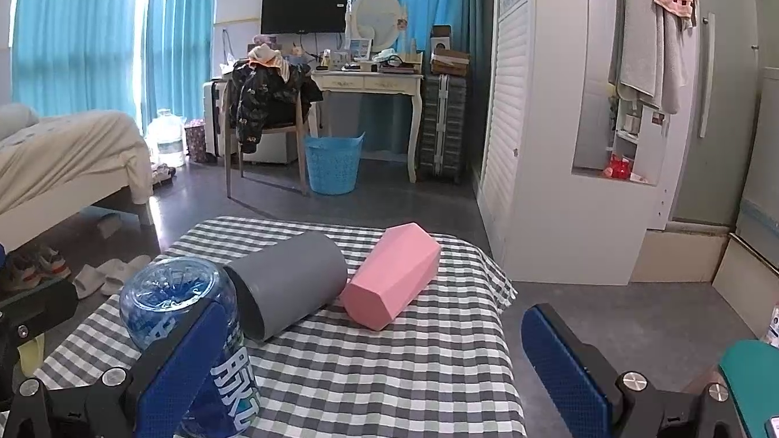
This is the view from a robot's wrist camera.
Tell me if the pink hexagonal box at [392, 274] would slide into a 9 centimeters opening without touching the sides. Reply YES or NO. YES
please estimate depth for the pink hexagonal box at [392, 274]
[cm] Approximately 30 centimeters
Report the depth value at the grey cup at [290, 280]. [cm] Approximately 27 centimeters
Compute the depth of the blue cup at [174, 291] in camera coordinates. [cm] Approximately 16 centimeters
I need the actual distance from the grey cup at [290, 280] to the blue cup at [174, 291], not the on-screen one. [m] Approximately 0.12 meters
